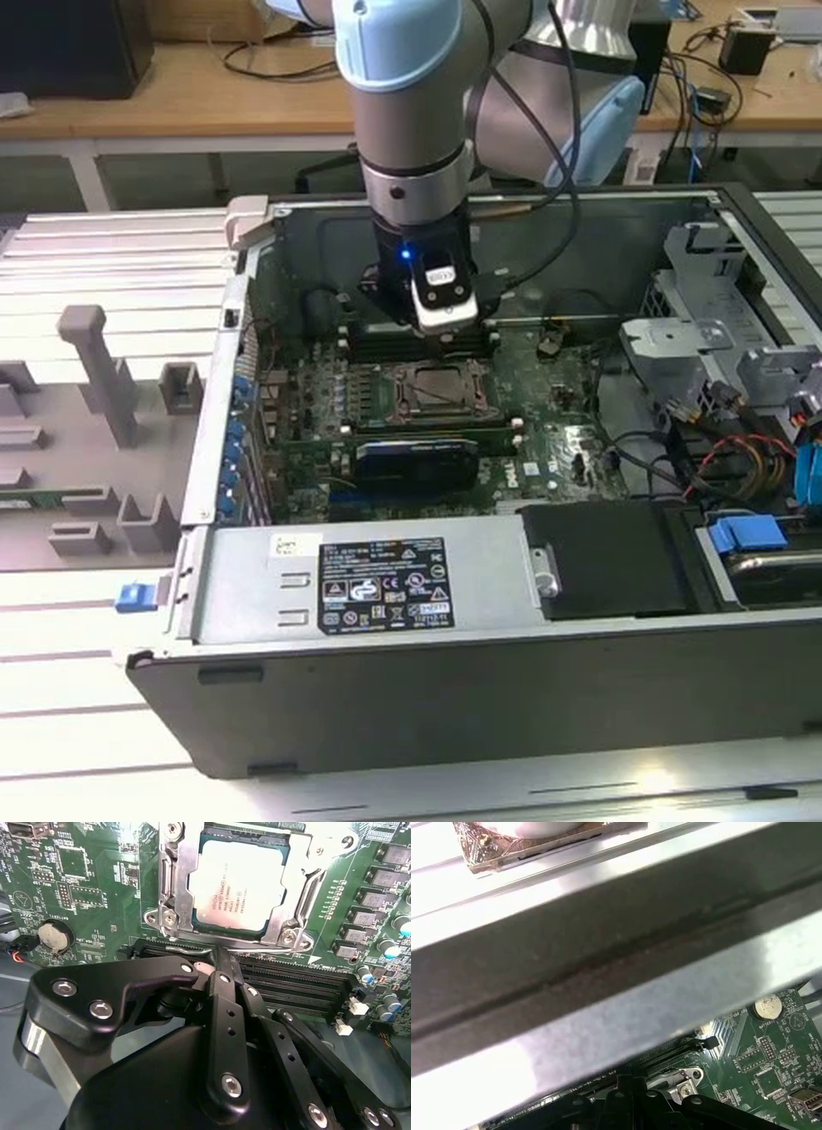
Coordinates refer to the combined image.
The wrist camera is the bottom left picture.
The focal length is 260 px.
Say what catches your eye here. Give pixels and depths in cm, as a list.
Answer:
- green motherboard [84,879]: 14.8 cm
- cpu [238,884]: 13.0 cm

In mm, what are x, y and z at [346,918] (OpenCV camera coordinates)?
(79, -31, 141)

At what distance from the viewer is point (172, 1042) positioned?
0.080m

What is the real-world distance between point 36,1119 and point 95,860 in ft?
0.448

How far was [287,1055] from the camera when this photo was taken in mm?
89

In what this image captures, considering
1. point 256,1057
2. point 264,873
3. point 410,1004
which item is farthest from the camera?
point 410,1004

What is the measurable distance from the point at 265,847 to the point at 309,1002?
107mm

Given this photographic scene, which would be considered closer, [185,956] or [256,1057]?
[256,1057]

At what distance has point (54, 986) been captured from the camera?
0.072 m

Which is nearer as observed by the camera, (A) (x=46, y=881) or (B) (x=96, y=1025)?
(B) (x=96, y=1025)

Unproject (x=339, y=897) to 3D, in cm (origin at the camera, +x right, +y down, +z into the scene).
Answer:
(7.2, -4.1, 13.5)

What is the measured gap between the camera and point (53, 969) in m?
0.077

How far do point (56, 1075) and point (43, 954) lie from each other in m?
0.150

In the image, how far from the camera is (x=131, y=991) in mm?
88

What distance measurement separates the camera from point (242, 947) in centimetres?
15.9

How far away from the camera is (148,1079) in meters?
0.065

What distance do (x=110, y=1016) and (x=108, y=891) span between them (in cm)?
10.4

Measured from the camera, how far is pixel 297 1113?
0.067m
